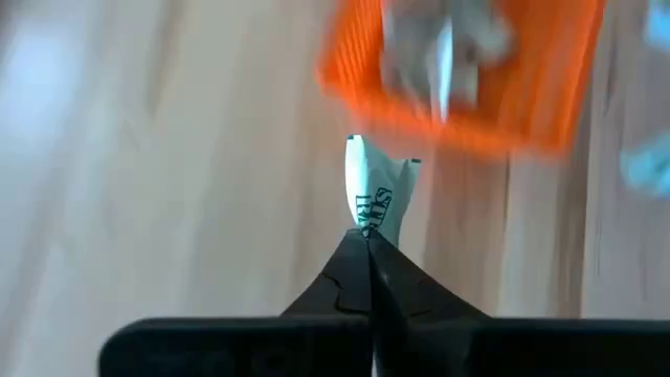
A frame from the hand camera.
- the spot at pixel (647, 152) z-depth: 0.19 metres.
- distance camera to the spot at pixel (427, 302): 0.06 metres.
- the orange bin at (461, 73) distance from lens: 0.20 metres.
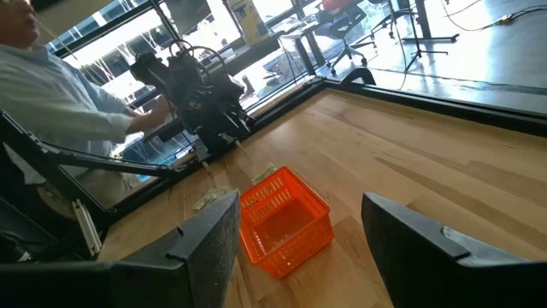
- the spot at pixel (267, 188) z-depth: 0.45 metres.
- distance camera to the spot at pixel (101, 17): 2.66 metres.
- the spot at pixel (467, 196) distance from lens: 0.32 metres.
